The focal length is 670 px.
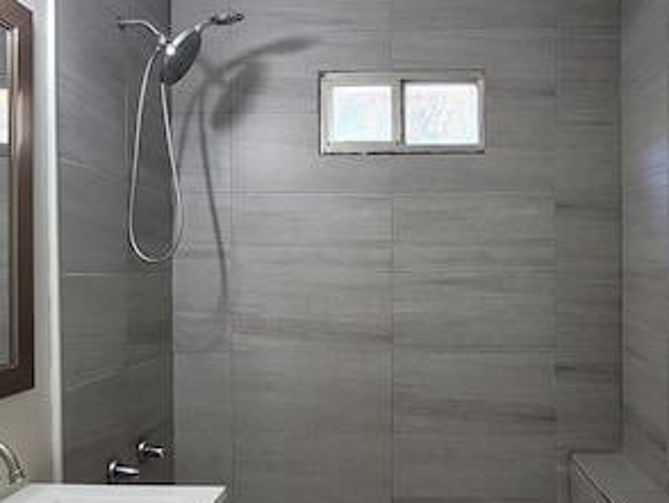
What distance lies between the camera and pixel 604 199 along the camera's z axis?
242 centimetres

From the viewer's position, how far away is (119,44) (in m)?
2.22

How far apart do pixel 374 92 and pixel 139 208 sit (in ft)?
3.11

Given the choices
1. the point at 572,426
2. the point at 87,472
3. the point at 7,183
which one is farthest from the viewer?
the point at 572,426

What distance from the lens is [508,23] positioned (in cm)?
247

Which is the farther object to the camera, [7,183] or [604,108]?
[604,108]

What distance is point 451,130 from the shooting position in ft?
8.24

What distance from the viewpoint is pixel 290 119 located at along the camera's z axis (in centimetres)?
255

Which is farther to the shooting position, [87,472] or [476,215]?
[476,215]

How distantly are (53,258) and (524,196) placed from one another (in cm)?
158

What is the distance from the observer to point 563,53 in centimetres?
245

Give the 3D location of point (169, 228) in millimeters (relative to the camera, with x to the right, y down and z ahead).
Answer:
(-596, -79, 2553)

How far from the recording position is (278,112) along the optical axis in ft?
8.38

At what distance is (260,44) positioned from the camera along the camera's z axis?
2.57 meters

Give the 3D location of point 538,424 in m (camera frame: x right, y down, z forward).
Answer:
(0.76, 0.64, 2.41)

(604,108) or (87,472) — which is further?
(604,108)

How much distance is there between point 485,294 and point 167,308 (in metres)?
1.18

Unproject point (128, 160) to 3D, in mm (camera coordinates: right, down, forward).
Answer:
(-657, -291, 2268)

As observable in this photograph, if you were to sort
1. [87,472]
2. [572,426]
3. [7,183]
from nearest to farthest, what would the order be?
[7,183], [87,472], [572,426]

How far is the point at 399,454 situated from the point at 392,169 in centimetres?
106

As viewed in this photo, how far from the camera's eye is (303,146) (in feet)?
8.34

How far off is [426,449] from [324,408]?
16.1 inches

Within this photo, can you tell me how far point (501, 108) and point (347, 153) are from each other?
60 cm
